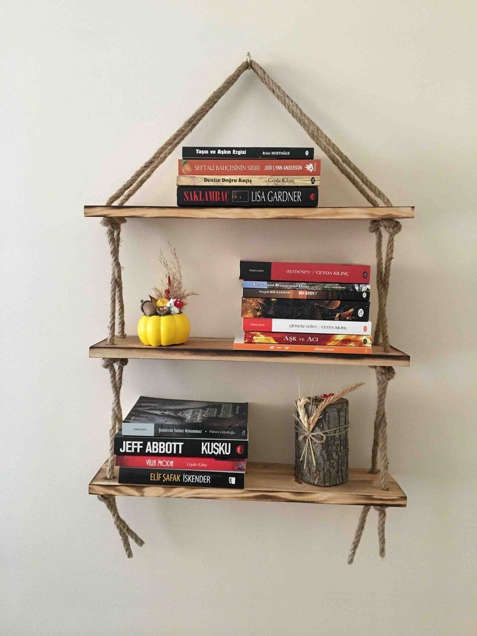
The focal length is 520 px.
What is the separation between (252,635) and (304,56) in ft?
5.04

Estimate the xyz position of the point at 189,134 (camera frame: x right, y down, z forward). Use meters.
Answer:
(-0.13, -0.47, 1.34)

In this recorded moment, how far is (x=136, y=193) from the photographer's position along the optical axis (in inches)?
53.4

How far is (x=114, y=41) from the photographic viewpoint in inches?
52.8

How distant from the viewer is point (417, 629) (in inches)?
54.9

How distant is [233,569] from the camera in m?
1.42

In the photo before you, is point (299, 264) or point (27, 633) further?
point (27, 633)

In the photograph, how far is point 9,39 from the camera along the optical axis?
1.36 m

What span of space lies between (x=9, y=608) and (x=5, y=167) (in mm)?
1217

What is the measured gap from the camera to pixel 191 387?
54.7 inches

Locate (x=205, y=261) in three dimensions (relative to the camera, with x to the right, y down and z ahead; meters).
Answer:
(-0.09, -0.15, 1.36)

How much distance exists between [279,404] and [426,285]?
1.61 ft

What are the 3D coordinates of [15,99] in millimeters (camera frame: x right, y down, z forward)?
(-584, -574, 1364)

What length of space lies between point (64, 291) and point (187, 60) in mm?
679

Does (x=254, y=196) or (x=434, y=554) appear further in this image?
(x=434, y=554)

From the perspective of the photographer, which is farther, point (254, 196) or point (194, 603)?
point (194, 603)

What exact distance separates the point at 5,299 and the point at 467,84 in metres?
1.32

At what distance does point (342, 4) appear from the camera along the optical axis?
1300mm

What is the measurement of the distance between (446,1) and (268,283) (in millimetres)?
839

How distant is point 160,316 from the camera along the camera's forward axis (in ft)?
3.99

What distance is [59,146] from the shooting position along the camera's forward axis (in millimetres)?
1368
